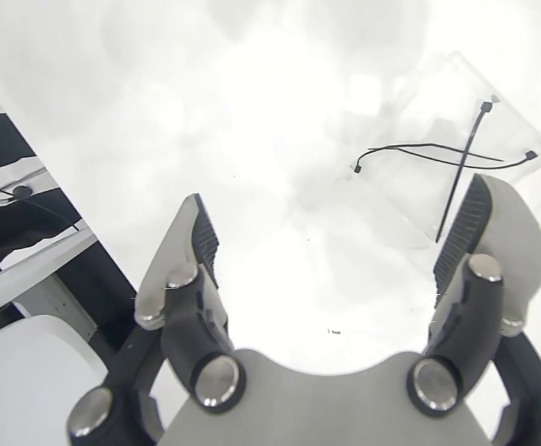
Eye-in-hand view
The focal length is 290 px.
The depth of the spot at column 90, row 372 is 413 mm.
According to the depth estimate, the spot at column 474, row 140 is 145 mm from the camera.
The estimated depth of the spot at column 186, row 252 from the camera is 99 mm.
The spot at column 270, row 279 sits 272 mm from the camera.
